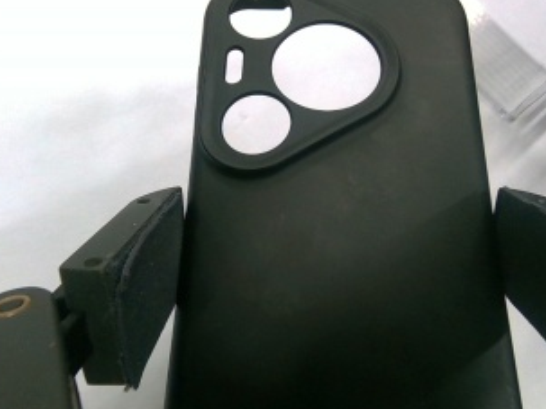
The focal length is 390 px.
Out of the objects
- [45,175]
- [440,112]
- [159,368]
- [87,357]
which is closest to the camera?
[87,357]

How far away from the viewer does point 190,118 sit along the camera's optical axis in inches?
7.76

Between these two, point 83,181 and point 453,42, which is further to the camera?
point 83,181

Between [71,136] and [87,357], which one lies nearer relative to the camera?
[87,357]

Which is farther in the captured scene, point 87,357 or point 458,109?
point 458,109

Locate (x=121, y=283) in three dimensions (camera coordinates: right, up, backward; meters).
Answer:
(-0.024, -0.013, -0.065)

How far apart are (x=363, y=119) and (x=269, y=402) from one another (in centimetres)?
6.5

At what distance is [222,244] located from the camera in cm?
8.5

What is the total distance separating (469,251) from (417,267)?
0.040 ft

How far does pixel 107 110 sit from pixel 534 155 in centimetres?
26.7

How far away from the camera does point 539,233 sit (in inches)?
2.89

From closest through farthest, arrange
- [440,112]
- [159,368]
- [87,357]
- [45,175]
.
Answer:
[87,357] < [440,112] < [159,368] < [45,175]

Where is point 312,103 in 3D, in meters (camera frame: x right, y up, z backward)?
(0.023, 0.058, -0.224)

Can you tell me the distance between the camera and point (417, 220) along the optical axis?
84mm

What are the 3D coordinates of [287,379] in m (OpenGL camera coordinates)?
(0.003, -0.035, -0.078)

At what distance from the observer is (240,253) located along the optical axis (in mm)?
84

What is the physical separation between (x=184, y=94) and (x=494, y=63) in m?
0.241

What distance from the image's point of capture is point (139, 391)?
0.138m

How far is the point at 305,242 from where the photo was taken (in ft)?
0.276

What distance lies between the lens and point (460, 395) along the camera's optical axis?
0.074 metres

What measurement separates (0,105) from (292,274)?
0.529 feet

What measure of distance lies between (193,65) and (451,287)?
0.594 feet

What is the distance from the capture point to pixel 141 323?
0.237ft
